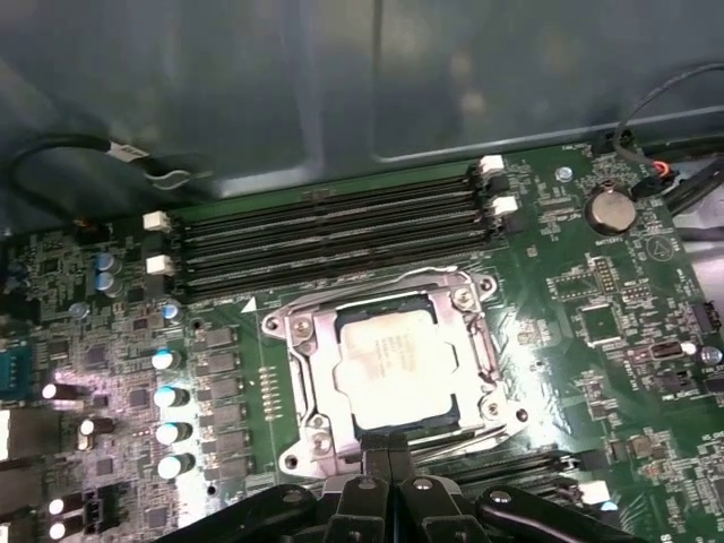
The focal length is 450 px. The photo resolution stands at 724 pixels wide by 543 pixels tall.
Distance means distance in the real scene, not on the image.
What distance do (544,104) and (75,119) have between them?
0.179m

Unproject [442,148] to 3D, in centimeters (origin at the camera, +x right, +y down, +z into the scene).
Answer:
(3.9, -5.9, 20.8)

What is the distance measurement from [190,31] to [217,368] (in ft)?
0.394

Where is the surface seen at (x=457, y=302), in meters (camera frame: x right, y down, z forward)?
(0.041, 0.011, 0.189)

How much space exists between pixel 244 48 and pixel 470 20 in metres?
0.070

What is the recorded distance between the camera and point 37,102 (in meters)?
0.139

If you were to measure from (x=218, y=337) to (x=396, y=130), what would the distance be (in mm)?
113

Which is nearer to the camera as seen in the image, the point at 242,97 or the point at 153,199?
the point at 242,97

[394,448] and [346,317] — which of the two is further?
[346,317]

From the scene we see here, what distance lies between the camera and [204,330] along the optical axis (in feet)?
0.625

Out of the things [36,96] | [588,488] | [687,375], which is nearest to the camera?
[36,96]

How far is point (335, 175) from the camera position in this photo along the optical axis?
211 millimetres

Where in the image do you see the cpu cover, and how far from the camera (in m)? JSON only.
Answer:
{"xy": [308, 384], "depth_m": 0.180}

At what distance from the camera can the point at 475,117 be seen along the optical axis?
18.8cm

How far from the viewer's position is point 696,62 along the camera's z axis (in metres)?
0.181

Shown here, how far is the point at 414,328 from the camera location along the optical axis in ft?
0.604

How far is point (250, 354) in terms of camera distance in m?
0.188

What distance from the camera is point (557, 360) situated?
18.9 cm
